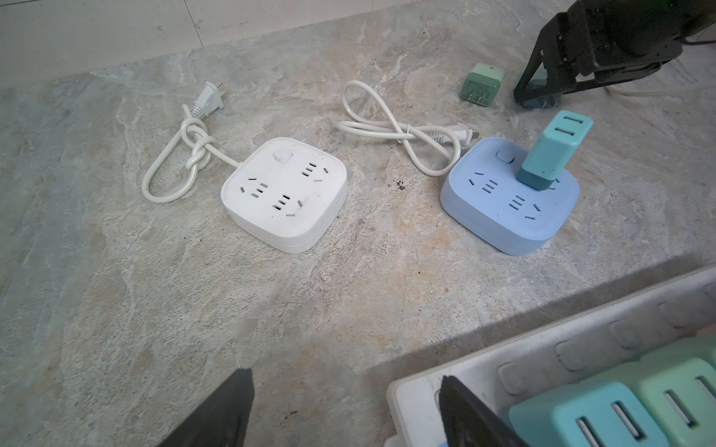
Q: Suppose a hand presses on the camera-view right side of the blue block @ (580, 412) and shoves it sideways; will the blue block @ (580, 412) go toward the gripper or away from the gripper?
A: toward the gripper
Q: With one ping from a sonar on the camera, would it pick up the echo off the blue block @ (580, 412) before the one off the teal plug @ (558, 143)?
A: yes
Q: With y growing downward, would a filter keeping objects whose y is greater than the y of the teal plug @ (558, 143) keep the blue block @ (580, 412)?
A: yes
Q: If the gripper traveled in a straight line from the camera to each object, which trip would be longer, the teal plug @ (558, 143) or the blue block @ (580, 412)?
A: the teal plug
